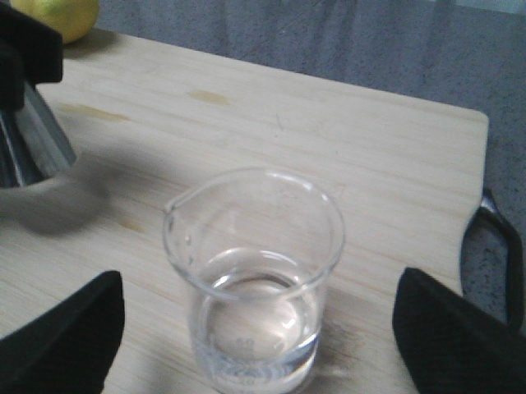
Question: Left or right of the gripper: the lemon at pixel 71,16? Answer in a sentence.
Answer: The side of the gripper that the lemon at pixel 71,16 is on is the left.

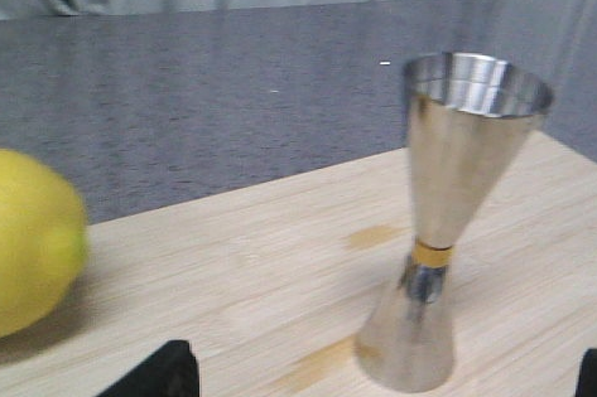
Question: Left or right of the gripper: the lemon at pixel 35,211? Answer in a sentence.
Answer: The side of the gripper that the lemon at pixel 35,211 is on is the left.

